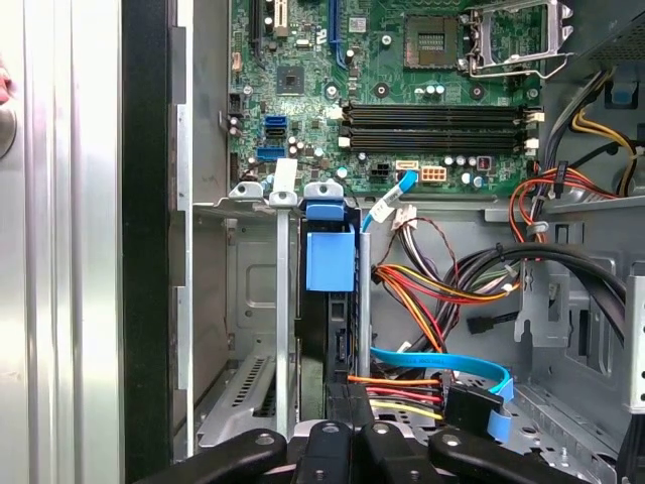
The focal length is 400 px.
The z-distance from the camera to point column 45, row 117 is 33.3 centimetres.
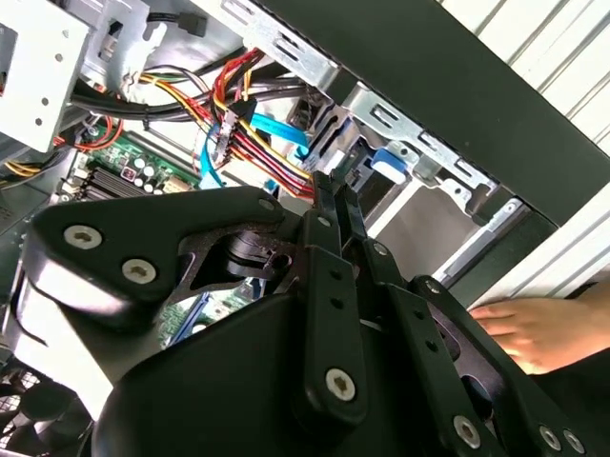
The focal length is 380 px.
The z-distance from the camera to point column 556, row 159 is 16.4 centimetres.
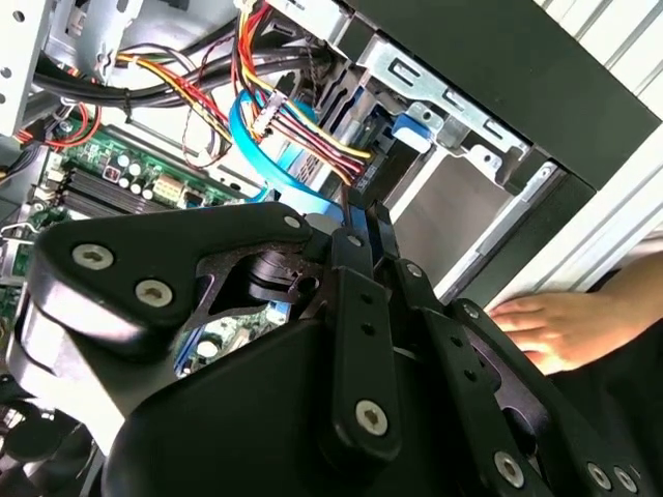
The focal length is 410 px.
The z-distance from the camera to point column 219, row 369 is 7.0 centimetres.
